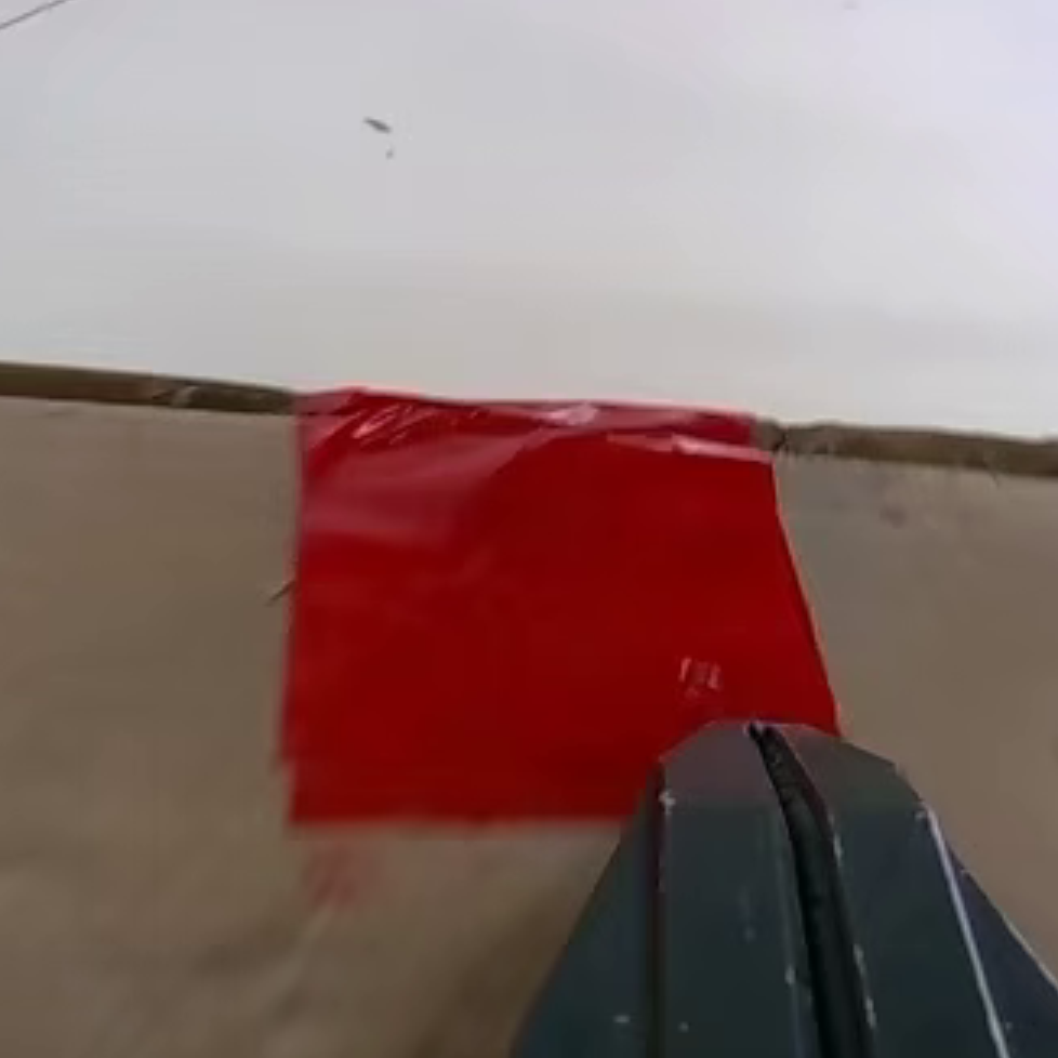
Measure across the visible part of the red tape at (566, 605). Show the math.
Physical span: about 4.5 cm
Endpoints: (293, 605), (803, 605)
Span in pixels = 803 - 293 = 510 px
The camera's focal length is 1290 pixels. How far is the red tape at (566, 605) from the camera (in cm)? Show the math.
Depth = focal length * physical span / span in pixels = 1290 * 4.5 / 510 = 11.4 cm
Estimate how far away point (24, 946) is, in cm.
8.8
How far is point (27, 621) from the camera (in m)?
0.106
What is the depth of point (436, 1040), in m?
0.085
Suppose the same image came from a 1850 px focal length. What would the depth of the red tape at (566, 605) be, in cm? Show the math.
Depth = focal length * physical span / span in pixels = 1850 * 4.5 / 510 = 16.3 cm
